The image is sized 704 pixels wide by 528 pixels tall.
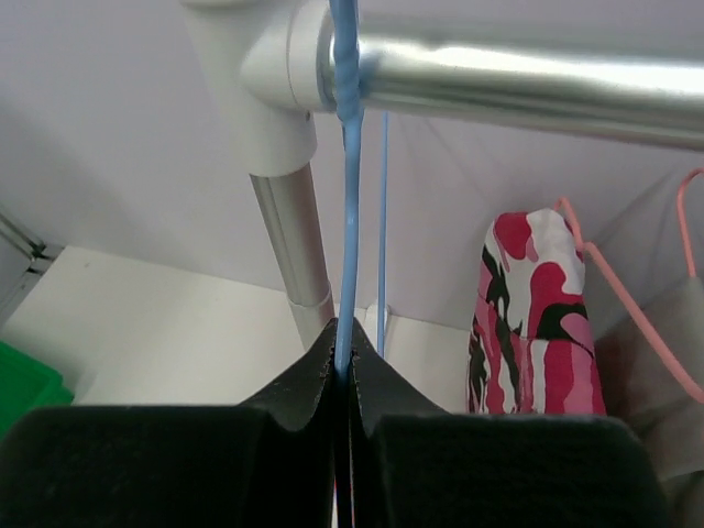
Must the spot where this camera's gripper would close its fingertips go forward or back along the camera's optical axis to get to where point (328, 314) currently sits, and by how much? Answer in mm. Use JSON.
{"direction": "forward", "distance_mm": 65}

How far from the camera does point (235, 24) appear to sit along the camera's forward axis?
0.083m

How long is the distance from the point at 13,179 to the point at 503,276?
659 mm

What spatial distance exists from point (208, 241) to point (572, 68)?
0.559m

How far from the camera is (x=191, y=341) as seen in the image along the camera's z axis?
0.609 m

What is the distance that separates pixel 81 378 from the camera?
59.1 cm

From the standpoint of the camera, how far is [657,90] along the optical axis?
0.073m

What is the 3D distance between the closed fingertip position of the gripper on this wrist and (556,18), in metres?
0.229

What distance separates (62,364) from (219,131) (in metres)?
0.440

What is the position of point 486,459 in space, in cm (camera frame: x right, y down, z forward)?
(1.0, 1.4, 3.2)

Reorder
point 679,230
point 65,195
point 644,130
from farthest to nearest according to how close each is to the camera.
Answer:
point 65,195
point 679,230
point 644,130

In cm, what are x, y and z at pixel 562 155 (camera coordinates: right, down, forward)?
(15.8, -8.4, 32.1)

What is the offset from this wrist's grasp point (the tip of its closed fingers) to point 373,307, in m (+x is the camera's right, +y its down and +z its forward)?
(0.033, 0.034, 0.441)

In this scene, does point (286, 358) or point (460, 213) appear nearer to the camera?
point (460, 213)

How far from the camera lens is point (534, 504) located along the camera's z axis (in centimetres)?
3.0

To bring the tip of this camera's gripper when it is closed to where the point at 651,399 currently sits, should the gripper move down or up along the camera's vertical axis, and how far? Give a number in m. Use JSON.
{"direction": "down", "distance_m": 0.065}

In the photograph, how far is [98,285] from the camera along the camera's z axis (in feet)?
2.228

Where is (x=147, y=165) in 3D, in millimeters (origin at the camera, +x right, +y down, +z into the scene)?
(-229, -115, 482)

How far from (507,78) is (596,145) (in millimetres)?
272

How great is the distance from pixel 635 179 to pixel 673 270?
4.77 inches

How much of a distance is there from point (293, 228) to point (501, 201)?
277 millimetres

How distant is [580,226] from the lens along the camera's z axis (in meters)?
0.369

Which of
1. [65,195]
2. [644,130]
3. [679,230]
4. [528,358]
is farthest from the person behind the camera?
[65,195]

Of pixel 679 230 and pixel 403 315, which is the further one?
pixel 403 315

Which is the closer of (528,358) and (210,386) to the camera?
(528,358)

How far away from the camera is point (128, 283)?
0.677m

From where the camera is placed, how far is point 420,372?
1.821 feet
